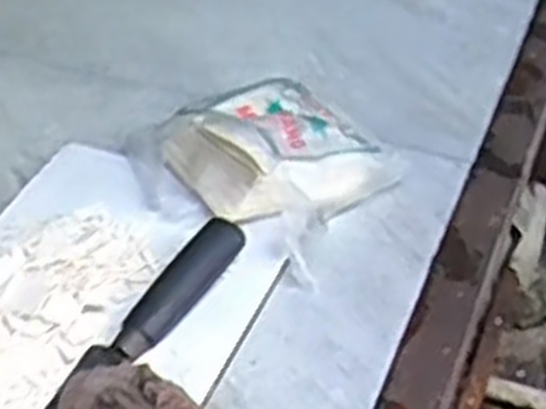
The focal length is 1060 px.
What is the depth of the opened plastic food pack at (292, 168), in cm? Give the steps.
Edge pixels: (156, 134), (400, 176)
Real size ≈ 16.0 cm
Size in pixels = sqrt((400 - 156)^2 + (176 - 134)^2) = 248 px
Depth = focal length * real size / size in pixels = 1060 * 16.0 / 248 = 68.4 cm
